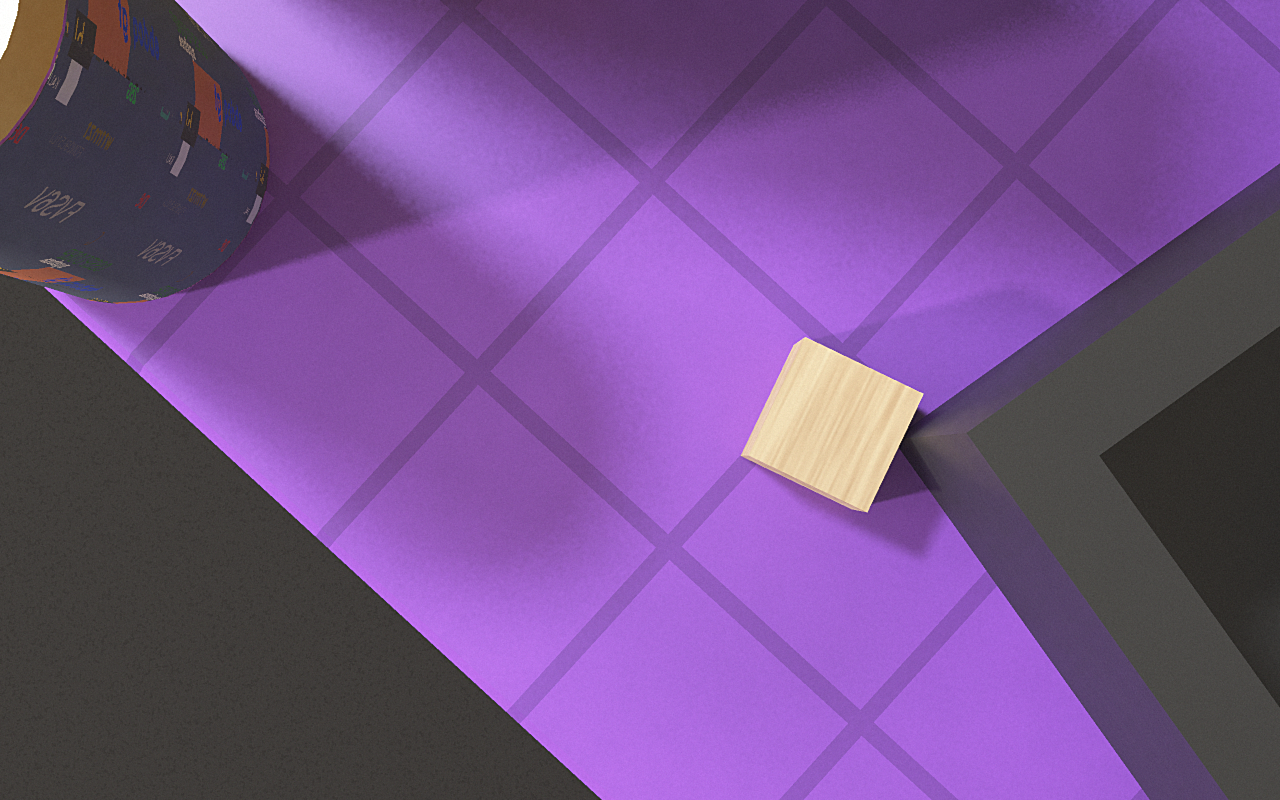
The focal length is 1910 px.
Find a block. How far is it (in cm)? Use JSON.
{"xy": [832, 424], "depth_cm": 32.6}
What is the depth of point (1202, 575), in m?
0.345
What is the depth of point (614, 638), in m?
0.347
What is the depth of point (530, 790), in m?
1.112
